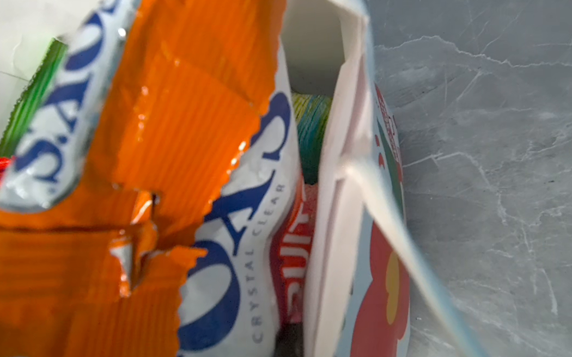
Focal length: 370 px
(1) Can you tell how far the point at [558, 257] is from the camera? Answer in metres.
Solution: 0.25
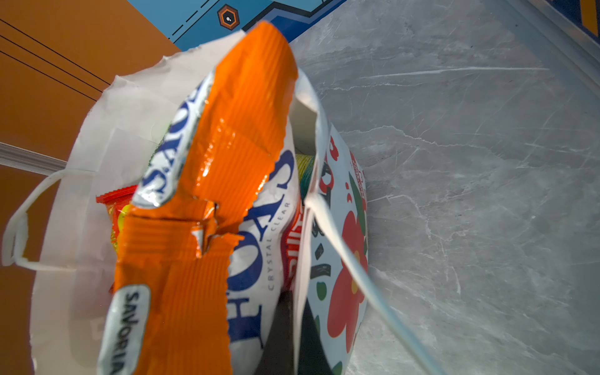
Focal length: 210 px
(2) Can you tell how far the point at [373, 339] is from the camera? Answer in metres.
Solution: 0.26
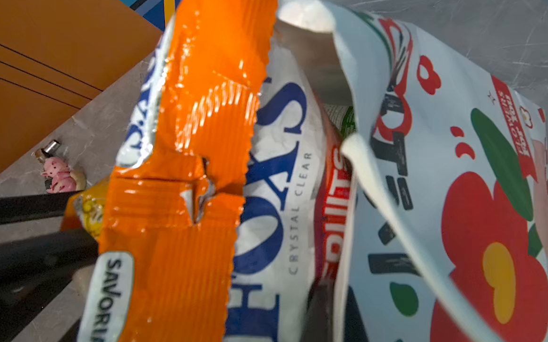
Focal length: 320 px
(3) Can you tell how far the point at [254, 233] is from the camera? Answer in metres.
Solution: 0.08
